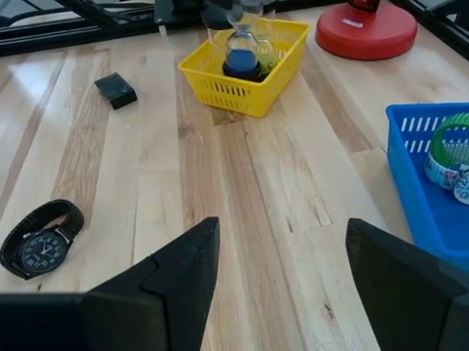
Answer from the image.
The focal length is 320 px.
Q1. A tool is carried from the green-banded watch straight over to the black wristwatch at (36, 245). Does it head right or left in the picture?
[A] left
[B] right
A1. A

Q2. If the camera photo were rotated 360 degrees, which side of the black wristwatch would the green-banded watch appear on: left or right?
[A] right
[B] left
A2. A

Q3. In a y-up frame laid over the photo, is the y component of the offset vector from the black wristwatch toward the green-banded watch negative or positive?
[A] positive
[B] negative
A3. A

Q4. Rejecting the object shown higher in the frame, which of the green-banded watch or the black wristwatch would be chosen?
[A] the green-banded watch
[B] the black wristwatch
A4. B

